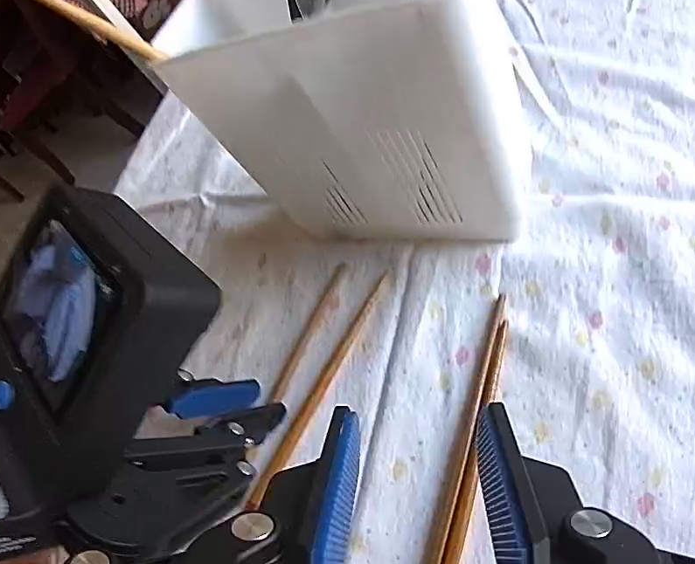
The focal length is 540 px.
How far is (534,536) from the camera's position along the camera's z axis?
7.2 centimetres

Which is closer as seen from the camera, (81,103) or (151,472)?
(151,472)

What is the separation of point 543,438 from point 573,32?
278 millimetres

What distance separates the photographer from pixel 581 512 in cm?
7.6

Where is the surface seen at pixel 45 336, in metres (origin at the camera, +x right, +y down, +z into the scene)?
(-0.096, 0.016, 0.151)

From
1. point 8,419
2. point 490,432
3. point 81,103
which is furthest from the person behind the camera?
point 81,103

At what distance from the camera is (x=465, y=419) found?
24.4 centimetres

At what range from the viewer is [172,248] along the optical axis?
16.5cm

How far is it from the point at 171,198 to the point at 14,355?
283 mm

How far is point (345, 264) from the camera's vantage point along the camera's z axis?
0.315 meters

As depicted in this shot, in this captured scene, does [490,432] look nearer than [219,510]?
Yes

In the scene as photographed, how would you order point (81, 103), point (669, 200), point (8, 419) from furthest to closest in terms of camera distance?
point (81, 103) > point (669, 200) > point (8, 419)

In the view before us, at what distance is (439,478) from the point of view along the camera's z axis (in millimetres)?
236

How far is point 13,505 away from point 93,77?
1970mm

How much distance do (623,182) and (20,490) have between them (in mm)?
301

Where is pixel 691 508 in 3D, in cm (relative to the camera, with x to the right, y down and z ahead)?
(14.3, 9.7, 17.9)

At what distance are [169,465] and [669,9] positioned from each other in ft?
1.371

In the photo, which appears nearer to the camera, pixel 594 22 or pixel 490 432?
pixel 490 432

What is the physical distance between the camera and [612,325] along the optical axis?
0.234 metres

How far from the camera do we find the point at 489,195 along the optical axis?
0.239 metres

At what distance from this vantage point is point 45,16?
4.490 feet

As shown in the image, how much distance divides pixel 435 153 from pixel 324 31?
75 mm

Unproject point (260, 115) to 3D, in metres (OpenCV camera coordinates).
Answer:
(-0.039, -0.072, 0.225)
